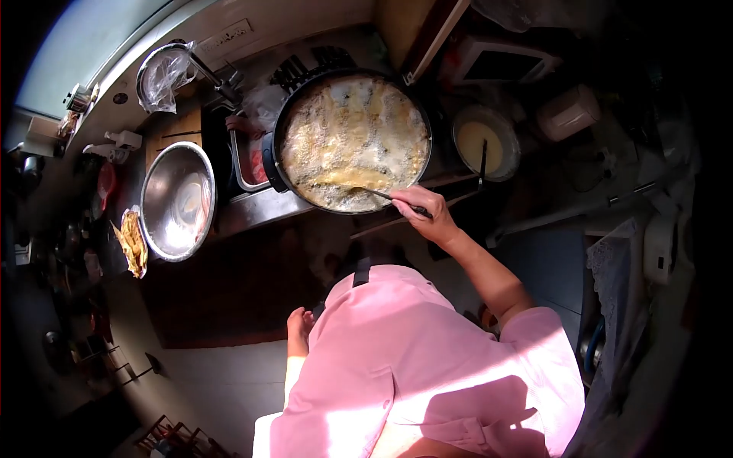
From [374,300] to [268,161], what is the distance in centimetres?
41.2

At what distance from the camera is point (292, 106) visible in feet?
1.81

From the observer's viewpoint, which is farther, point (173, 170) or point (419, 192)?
point (173, 170)

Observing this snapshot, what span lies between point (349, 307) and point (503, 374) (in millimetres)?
263

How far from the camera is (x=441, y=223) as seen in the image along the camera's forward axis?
374 mm

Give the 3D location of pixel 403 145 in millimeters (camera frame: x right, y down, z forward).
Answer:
(127, -202, 538)

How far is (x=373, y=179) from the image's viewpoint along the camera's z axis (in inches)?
21.45

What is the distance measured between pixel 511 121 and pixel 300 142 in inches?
25.20

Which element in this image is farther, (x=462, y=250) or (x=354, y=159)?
(x=354, y=159)

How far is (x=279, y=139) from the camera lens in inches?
21.72

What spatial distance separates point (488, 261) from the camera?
0.36 meters

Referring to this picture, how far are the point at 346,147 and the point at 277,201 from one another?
0.836 ft

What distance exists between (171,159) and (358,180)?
27.05 inches

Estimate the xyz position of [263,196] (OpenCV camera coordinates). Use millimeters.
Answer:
(-259, -92, 654)

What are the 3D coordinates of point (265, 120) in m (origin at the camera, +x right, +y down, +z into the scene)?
(-0.269, -0.336, 0.648)

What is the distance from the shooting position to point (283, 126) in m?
0.55

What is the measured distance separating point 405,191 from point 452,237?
11.2 cm

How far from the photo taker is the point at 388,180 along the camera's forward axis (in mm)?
543

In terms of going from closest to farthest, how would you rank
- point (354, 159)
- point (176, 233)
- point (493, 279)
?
point (493, 279) → point (354, 159) → point (176, 233)

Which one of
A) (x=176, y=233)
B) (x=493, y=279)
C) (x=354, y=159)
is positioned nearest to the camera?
(x=493, y=279)

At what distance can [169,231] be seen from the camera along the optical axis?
622mm

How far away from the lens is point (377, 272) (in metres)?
0.48
